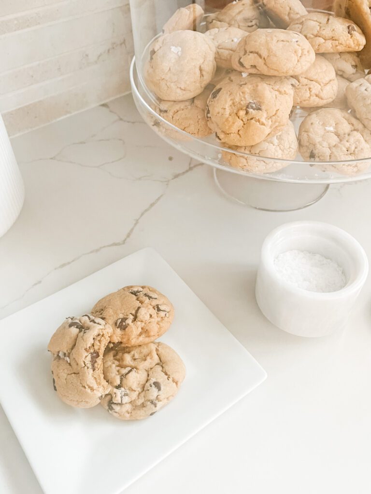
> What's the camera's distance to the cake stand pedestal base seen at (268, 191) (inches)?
29.3 inches
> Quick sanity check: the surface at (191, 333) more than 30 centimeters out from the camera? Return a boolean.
true
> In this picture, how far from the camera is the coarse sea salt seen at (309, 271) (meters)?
0.604 meters
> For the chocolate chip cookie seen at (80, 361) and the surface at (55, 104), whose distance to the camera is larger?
the surface at (55, 104)
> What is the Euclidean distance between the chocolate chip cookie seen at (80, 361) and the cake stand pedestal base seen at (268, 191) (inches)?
11.6 inches
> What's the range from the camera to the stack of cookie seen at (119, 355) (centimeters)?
56.9 centimeters
